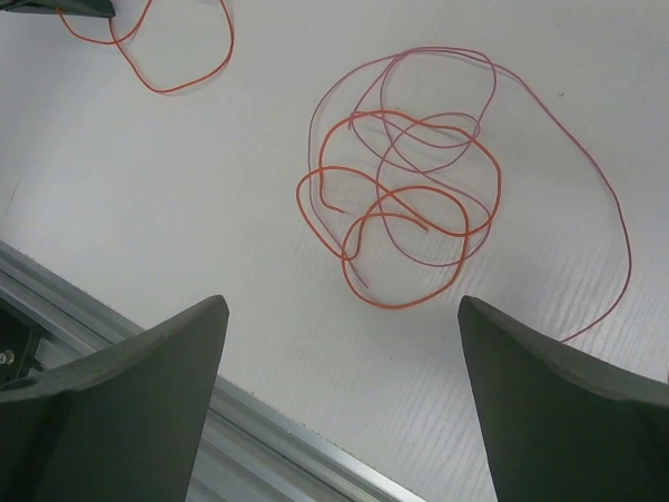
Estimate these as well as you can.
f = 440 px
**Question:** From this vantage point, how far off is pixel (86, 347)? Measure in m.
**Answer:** 0.371 m.

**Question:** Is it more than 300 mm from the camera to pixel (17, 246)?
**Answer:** Yes.

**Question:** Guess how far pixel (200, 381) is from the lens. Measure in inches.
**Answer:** 5.0 in.

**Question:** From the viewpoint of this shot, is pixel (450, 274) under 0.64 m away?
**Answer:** Yes.

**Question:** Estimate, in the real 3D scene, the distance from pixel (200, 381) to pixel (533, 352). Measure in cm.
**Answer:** 9.0 cm.

